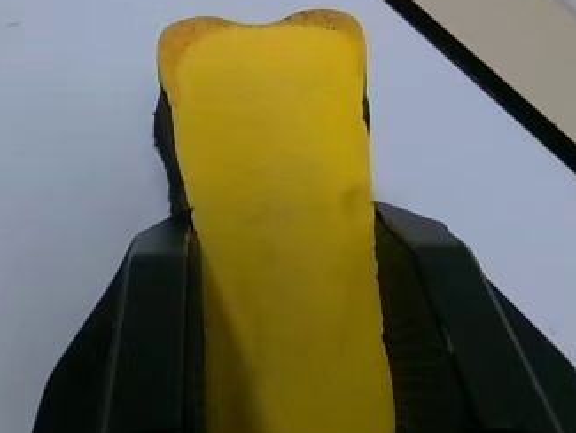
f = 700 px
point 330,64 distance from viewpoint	10.2 cm.
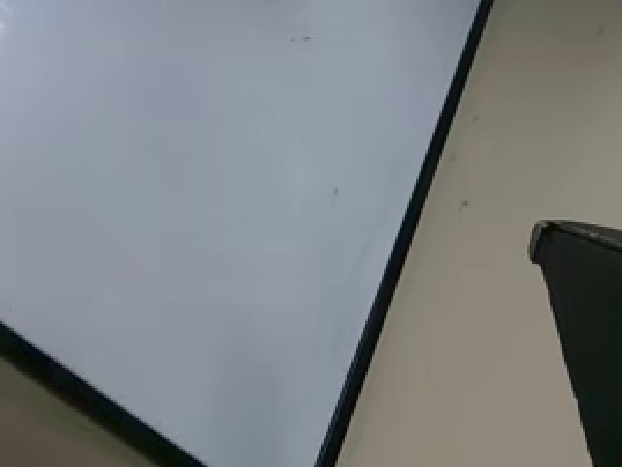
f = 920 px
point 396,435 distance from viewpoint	21.5 cm.
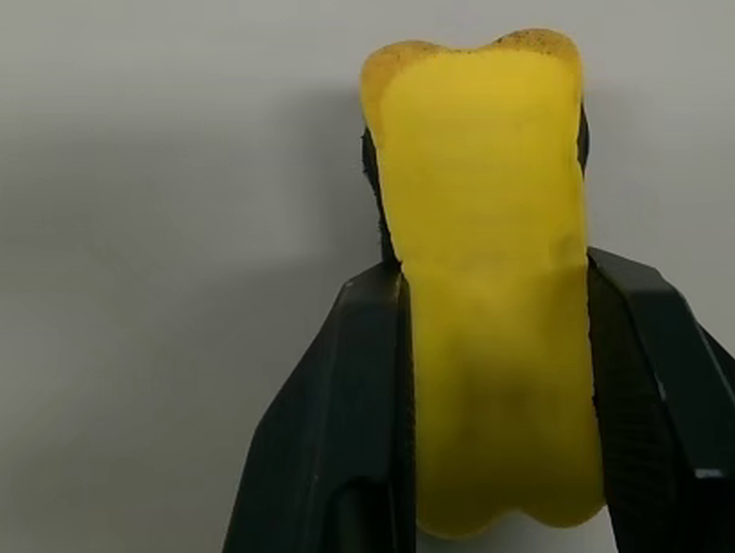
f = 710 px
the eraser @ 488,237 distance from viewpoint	9.3 cm.
